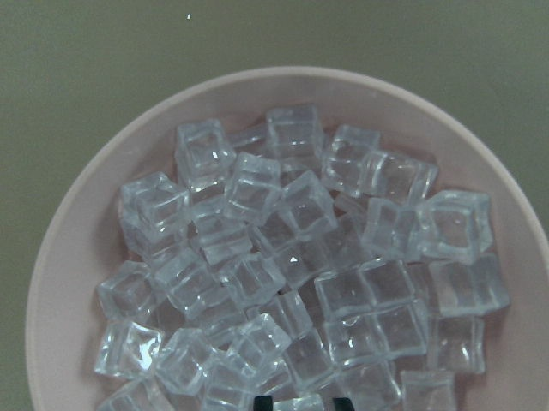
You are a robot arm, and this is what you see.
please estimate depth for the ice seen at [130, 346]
Roughly 17.4 cm.
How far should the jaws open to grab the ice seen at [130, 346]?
Maybe 2.5 cm.
